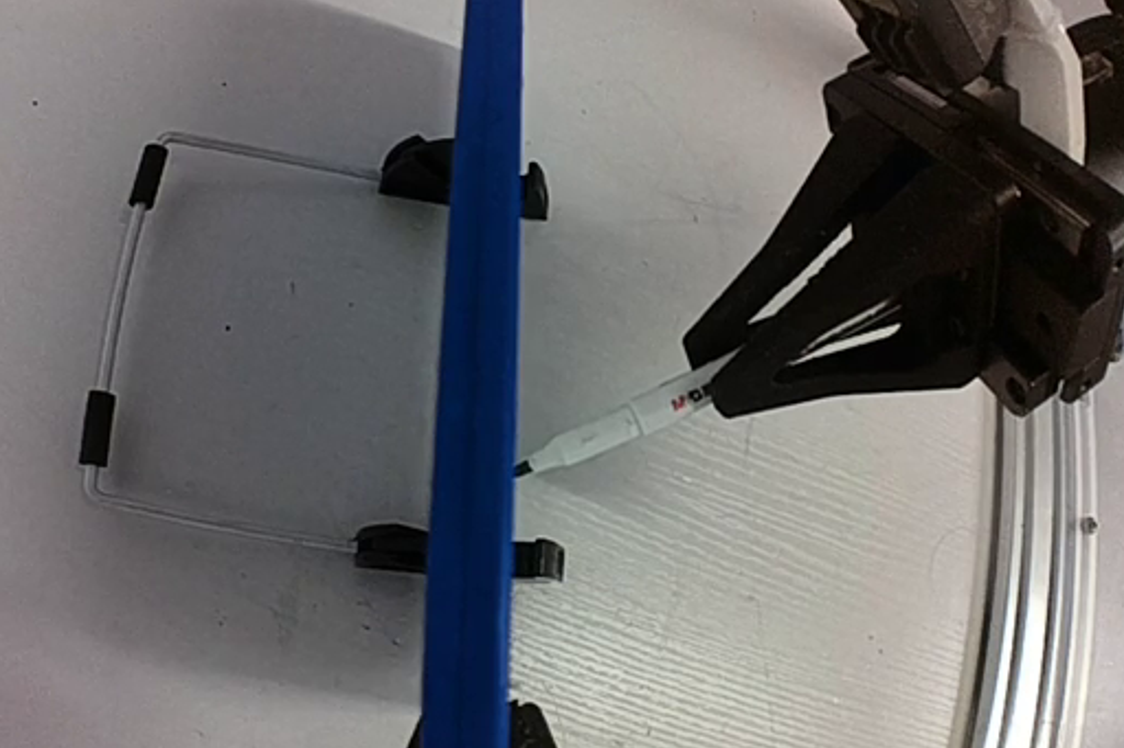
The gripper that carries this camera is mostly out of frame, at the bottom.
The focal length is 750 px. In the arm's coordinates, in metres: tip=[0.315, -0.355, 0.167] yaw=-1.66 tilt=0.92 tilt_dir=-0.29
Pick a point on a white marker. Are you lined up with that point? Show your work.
White marker: at (686, 395)
Spot straight below the gripper: (371, 702)
Offset right in the image ≈ 0.063 m
Offset up in the image ≈ 0.076 m
Image right, in the arm's axes = (cos(yaw), sin(yaw)) = (cos(-1.66), sin(-1.66)) = (-0.089, -0.996)
Image up, in the arm's axes = (-sin(yaw), cos(yaw)) = (0.996, -0.089)
Move = offset right × image right + offset up × image up = 0.063 × (-0.089, -0.996) + 0.076 × (0.996, -0.089) = (0.070, -0.070) m
Goal = tip + move = (0.315, -0.355) + (0.070, -0.070) = (0.385, -0.425) m
Distance to move = √(0.070² + (-0.070)²) = 0.099 m
Lined up (within 0.02 m)? 0.099 ≥ 0.02, so no
